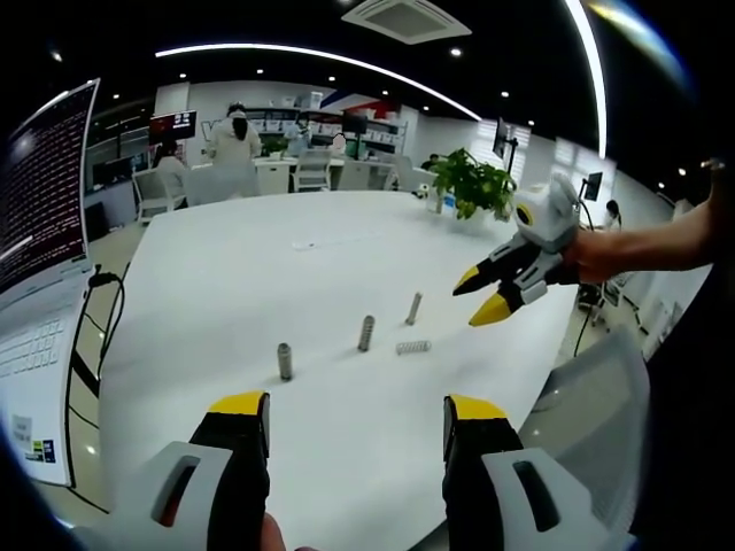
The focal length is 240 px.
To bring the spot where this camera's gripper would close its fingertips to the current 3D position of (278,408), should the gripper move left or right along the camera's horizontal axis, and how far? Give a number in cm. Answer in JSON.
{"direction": "left", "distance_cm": 9.8}

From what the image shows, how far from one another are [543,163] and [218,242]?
6.041 metres

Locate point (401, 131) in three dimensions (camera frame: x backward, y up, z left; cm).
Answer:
(-569.6, 430.2, -109.8)

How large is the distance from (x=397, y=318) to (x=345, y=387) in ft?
0.549

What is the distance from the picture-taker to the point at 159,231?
59.8cm

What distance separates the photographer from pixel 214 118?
3.660 meters

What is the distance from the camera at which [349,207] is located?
977 mm

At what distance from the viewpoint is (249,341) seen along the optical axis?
0.317 metres

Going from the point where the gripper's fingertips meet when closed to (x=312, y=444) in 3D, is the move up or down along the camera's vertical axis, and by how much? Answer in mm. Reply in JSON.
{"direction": "down", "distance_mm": 107}

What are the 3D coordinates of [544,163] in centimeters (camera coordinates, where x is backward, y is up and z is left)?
(-371.7, 272.1, -405.4)

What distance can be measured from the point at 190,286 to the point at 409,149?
7.404 meters

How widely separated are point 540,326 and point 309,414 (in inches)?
19.96

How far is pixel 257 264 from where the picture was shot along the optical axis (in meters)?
0.496

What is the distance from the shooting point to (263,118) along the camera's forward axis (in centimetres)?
411.4

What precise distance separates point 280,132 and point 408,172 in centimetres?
414.1

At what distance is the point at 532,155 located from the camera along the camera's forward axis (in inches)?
154.65

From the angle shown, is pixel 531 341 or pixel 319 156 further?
pixel 319 156

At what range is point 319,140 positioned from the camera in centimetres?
489.1

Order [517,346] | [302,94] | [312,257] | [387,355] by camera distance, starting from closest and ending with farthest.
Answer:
[387,355]
[517,346]
[312,257]
[302,94]

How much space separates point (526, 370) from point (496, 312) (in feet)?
0.646

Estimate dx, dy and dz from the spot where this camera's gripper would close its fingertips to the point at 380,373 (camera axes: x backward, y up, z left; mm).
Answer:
(-191, -57, -21)

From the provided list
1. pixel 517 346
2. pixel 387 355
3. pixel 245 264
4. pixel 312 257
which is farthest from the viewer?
pixel 312 257

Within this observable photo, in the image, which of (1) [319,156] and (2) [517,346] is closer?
(2) [517,346]

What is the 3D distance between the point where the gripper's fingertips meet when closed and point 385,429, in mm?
161

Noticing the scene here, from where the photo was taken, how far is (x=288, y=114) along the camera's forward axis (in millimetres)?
4309

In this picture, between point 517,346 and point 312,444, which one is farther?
point 517,346

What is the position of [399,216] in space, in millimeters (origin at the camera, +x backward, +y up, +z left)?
(-963, 288, -153)
